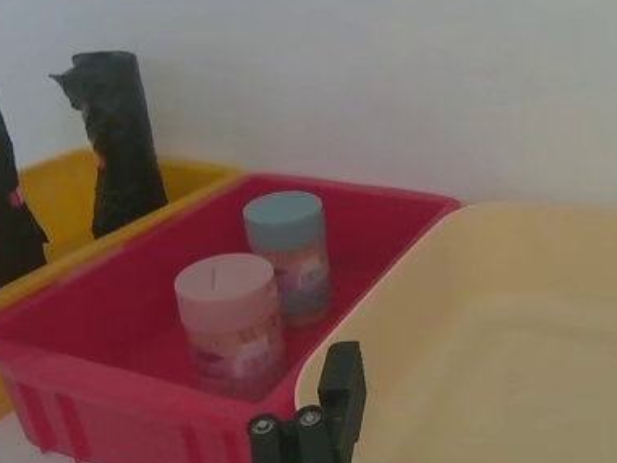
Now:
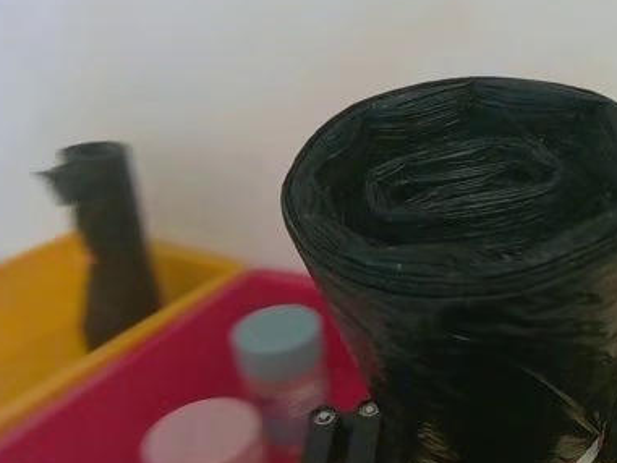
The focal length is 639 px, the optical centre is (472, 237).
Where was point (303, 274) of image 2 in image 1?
[303, 174]
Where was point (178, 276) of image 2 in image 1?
[182, 181]
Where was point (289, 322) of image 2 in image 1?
[295, 201]
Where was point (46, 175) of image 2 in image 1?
[61, 78]
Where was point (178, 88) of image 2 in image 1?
[180, 2]
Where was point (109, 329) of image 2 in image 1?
[117, 223]
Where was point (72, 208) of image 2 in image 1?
[82, 113]
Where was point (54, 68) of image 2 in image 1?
out of view
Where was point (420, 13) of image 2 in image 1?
out of view
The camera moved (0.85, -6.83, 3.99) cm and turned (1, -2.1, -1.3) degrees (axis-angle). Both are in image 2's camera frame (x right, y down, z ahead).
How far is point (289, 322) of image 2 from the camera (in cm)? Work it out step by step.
Same point in image 1: (295, 201)
Lens distortion: small
Corrected for the turn = (295, 201) rotated by (-1, 2.1, 1.3) degrees = (321, 209)
Shift in y = 209 - 322 = -113 px
Pixels from centre = 209 - 237 = -28 px
Depth = (focal length * move down - pixels from centre * move ahead) / shift = (639 * (-6.83) - (-28) * 3.99) / (-113) = (-4364.37 - (-111.72)) / (-113) = -4252.65 / (-113) = 37.6 cm
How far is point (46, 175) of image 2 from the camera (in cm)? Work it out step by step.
Same point in image 1: (61, 78)
Lens distortion: too large to triangulate
Estimated depth ≈ 40.5 cm
